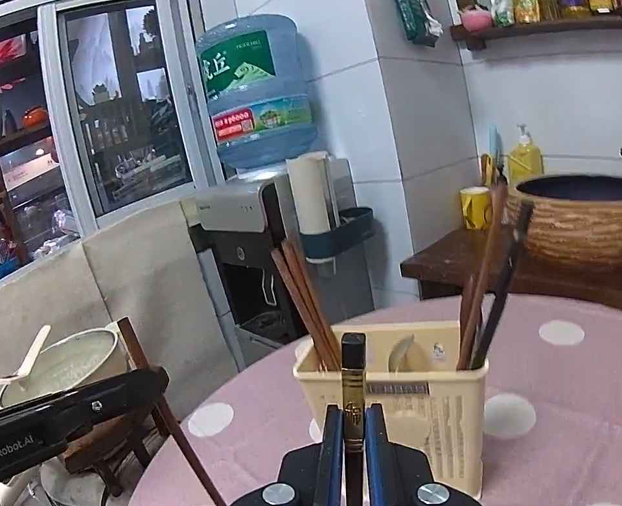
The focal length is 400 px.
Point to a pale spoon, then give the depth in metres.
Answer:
[404,351], 0.319 metres

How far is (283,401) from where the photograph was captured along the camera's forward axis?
1.669 ft

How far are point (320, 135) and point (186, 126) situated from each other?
399 millimetres

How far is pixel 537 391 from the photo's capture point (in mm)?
392

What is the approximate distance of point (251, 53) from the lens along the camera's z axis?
84.1 cm

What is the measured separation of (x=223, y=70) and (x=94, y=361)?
2.281 feet

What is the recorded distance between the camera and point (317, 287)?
3.230 ft

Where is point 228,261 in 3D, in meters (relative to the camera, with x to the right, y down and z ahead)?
(-0.226, 0.020, 1.080)

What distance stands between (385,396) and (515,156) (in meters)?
0.954

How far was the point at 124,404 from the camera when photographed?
0.165 metres

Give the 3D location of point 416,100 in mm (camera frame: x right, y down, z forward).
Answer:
(254, -392, 932)

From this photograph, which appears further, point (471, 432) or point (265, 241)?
point (265, 241)

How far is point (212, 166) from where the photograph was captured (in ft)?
3.844

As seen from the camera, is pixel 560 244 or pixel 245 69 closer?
pixel 560 244

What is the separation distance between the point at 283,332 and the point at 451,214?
0.562 meters

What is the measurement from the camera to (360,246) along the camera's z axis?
107.6 centimetres

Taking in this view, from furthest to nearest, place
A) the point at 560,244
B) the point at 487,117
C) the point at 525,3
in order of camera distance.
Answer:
1. the point at 487,117
2. the point at 525,3
3. the point at 560,244

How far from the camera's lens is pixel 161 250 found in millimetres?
1056
